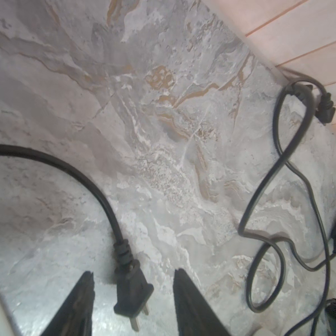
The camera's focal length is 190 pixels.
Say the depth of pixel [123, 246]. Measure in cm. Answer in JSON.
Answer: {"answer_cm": 12.2}
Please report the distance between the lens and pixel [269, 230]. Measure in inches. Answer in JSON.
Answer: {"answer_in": 10.0}
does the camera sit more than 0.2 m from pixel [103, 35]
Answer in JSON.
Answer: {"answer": false}
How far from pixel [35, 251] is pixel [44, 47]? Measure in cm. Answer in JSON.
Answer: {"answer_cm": 10.5}
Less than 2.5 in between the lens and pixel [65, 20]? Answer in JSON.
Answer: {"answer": false}
